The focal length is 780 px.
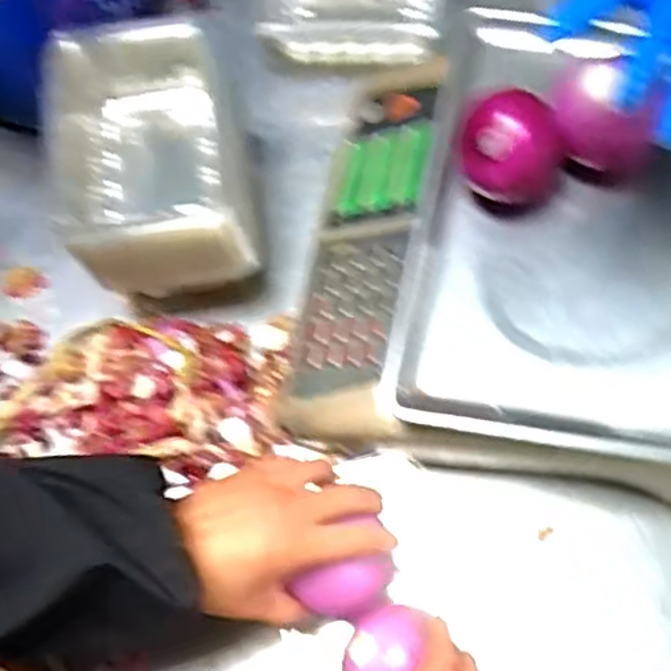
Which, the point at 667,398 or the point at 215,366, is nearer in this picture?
the point at 667,398

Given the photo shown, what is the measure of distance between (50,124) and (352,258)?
238 millimetres

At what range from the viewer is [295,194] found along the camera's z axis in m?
0.735

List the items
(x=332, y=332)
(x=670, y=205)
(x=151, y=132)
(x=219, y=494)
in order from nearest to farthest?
(x=219, y=494), (x=670, y=205), (x=332, y=332), (x=151, y=132)

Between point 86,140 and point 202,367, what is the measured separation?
0.195 m

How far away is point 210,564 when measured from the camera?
1.485ft

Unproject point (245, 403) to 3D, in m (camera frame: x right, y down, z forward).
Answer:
(-0.069, 0.055, 0.629)

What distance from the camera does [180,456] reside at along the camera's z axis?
2.027 ft

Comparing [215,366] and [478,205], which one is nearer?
[478,205]

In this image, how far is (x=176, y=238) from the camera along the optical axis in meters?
0.581

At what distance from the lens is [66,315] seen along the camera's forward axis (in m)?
0.695

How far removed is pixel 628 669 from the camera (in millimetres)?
523

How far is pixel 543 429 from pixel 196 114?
378 millimetres

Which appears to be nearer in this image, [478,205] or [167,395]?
[478,205]

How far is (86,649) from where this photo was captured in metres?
0.567

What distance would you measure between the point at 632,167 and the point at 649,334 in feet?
0.404

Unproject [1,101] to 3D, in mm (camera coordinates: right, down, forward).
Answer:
(-280, -196, 750)

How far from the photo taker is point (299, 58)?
2.479 feet

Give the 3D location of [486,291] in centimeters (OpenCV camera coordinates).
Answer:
(10.6, -3.0, 54.5)

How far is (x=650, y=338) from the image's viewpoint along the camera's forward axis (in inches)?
19.99

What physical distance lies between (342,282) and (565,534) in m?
0.259

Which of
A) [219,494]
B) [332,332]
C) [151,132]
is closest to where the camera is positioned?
[219,494]

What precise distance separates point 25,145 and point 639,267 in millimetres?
558
